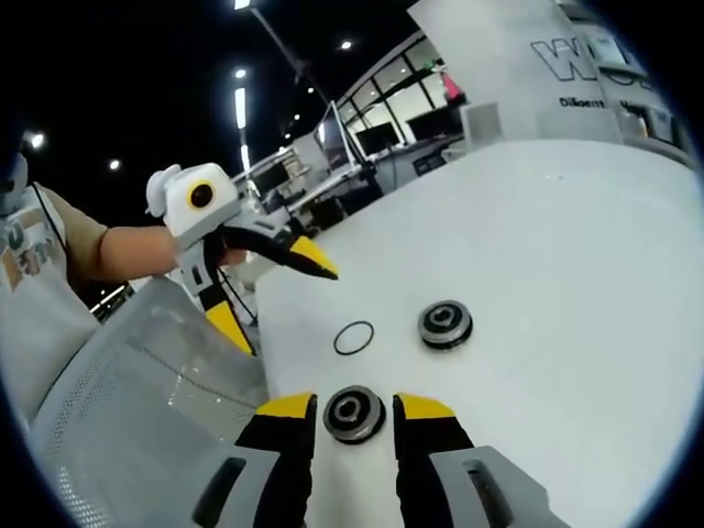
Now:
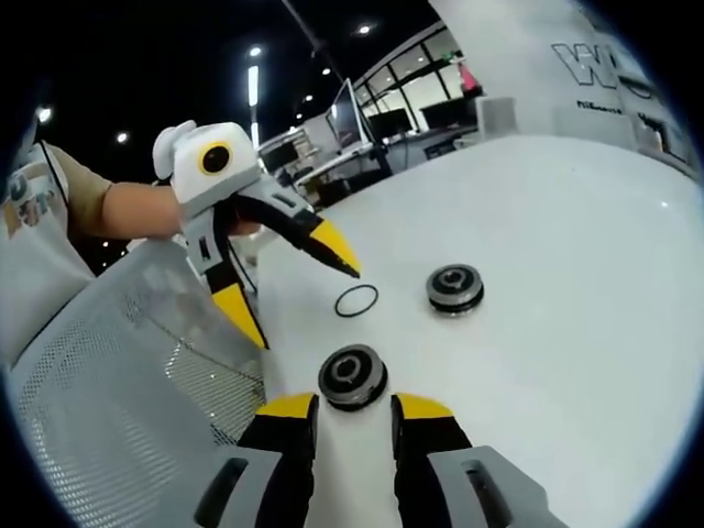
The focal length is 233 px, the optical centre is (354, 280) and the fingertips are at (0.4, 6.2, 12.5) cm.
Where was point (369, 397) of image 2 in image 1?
[370, 432]
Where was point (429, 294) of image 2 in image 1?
[421, 332]
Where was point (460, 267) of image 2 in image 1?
[449, 304]
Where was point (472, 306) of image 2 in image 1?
[463, 340]
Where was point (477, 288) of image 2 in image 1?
[466, 323]
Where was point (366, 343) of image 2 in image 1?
[364, 384]
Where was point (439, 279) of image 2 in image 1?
[430, 319]
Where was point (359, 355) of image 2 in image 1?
[358, 396]
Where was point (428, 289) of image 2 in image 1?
[420, 327]
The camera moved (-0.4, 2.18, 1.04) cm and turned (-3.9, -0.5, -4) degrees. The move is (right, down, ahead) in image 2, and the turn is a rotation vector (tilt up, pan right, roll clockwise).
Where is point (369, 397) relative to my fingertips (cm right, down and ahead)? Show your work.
Match in image 1: (370, 432)
Lens distortion: too large to triangulate
Depth by eye ≈ 12.0 cm
Right of the camera ≈ 0.8 cm
Down from the camera ≈ 6.6 cm
Offset = (right, down, depth) - fingertips = (0.8, 6.6, 12.0) - (0.4, 6.2, 12.5) = (0.4, 0.4, -0.5) cm
Between the fingers? yes
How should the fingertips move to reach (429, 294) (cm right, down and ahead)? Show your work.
Match in image 1: (421, 332)
Lens distortion: too large to triangulate
Depth by eye ≈ 16.0 cm
Right of the camera ≈ 5.3 cm
Down from the camera ≈ 1.0 cm
Offset = (right, down, depth) - fingertips = (5.3, 1.0, 16.0) - (0.4, 6.2, 12.5) = (4.9, -5.2, 3.5) cm
Between the fingers? no
